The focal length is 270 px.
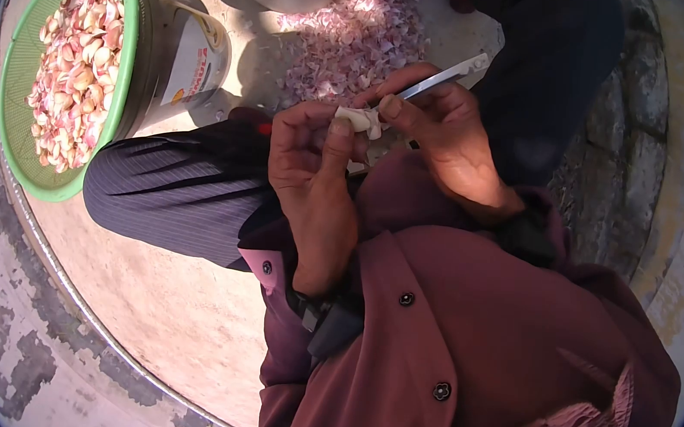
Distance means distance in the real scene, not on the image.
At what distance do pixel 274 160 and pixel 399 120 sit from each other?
9.8 centimetres

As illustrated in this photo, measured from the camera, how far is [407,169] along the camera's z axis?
0.964 feet

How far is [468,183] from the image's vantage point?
0.192m

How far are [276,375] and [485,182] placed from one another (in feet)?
0.990

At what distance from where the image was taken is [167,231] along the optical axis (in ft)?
0.776

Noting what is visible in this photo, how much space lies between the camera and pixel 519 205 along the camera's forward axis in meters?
0.208

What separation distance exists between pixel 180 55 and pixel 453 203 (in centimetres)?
45.4

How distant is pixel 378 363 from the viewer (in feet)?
0.540

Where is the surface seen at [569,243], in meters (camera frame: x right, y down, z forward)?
(0.278, 0.040, 0.233)

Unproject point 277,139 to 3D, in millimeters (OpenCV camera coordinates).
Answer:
(-49, -56, 193)

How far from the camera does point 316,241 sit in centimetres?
19.9

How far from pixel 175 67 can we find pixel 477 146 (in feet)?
1.446

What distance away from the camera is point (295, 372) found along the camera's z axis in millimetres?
257

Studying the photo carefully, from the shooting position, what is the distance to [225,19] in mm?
481

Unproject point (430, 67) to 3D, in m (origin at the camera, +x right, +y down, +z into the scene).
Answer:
(0.070, -0.114, 0.176)

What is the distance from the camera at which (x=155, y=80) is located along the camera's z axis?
10.61 inches

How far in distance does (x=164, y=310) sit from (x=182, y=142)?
109.5cm
